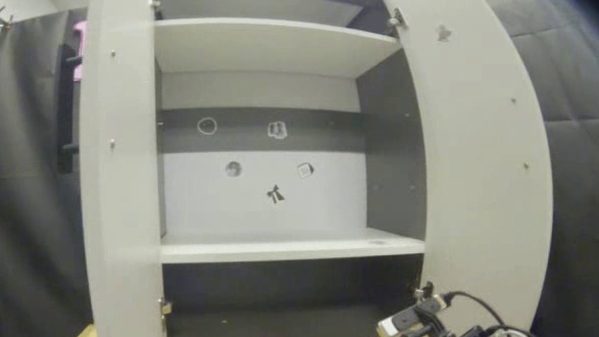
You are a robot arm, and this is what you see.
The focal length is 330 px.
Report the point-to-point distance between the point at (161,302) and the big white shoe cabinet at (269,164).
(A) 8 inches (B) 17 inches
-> B
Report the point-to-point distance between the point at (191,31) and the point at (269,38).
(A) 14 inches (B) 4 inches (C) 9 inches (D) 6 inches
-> D
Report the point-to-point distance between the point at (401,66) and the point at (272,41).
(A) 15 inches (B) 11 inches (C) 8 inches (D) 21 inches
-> B
